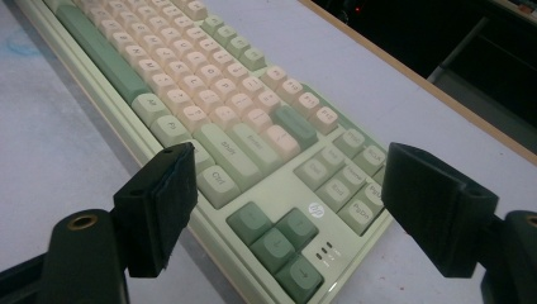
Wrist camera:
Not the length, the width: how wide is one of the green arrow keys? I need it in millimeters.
16

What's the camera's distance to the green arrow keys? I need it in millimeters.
140

